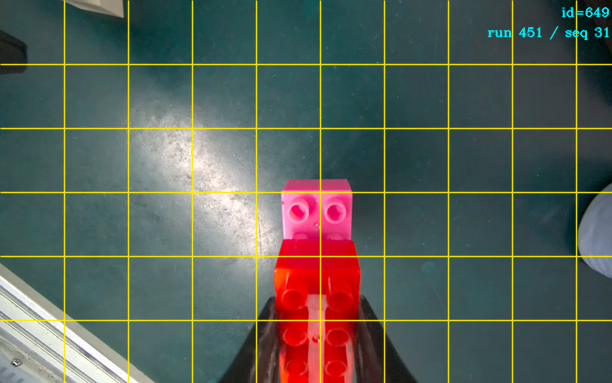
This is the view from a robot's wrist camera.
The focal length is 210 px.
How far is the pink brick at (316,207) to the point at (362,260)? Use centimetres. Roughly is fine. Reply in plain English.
About 14 cm, straight-line.
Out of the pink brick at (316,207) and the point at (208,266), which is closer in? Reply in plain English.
The pink brick at (316,207), I think.
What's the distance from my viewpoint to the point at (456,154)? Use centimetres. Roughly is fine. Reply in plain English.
I'd estimate 19 cm.
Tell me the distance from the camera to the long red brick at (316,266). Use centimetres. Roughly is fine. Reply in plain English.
The depth is 8 cm.
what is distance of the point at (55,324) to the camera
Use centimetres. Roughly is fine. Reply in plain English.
About 24 cm from the camera.
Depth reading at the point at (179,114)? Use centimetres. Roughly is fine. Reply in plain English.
Approximately 19 cm.
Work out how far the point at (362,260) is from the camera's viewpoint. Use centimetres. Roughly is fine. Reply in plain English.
Its depth is about 22 cm.
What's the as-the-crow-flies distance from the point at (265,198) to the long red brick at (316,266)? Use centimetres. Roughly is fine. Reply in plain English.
About 13 cm, straight-line.
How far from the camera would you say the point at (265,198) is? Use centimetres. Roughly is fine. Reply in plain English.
The point at (265,198) sits about 20 cm away.
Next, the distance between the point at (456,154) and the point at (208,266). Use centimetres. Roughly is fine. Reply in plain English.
I'd say 26 cm.
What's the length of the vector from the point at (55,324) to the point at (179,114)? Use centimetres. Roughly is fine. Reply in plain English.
That's roughly 27 cm.
